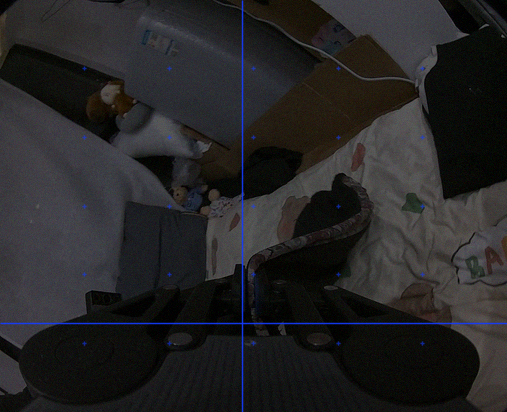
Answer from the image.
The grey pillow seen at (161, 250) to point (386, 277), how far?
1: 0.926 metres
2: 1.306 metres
1
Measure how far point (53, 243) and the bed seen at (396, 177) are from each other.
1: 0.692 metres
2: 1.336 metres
2
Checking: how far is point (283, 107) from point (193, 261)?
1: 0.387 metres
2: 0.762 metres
2
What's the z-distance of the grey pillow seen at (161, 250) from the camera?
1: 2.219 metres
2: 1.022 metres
2
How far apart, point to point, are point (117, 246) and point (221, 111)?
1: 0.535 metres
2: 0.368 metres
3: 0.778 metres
3
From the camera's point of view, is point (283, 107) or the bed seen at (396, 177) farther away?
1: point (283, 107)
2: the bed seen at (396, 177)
1
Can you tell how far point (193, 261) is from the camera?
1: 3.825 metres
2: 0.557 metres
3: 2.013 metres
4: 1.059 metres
4
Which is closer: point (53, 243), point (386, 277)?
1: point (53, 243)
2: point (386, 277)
2
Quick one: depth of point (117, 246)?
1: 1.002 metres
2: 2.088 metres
1
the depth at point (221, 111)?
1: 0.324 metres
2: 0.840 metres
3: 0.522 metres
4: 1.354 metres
2
